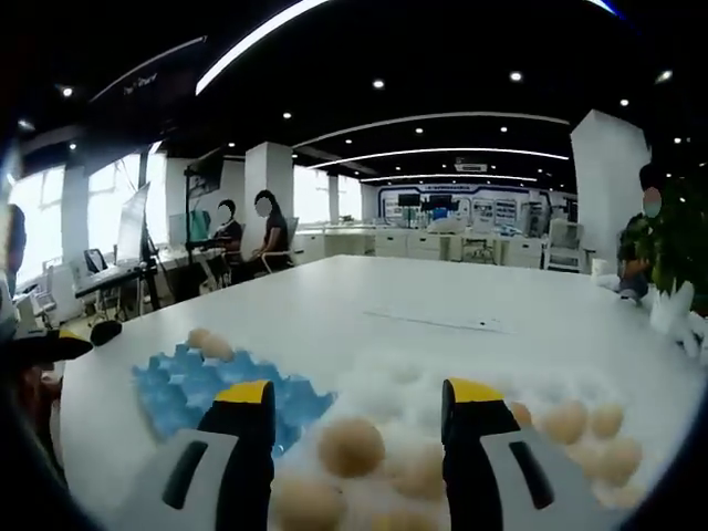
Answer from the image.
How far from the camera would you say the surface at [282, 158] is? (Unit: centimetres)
420.9 cm.
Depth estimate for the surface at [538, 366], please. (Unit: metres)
0.227 m.
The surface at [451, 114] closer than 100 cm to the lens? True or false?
False.
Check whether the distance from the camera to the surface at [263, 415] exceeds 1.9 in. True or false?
True.
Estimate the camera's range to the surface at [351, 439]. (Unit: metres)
0.119 m.
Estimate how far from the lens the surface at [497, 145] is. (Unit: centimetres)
394.9 cm.
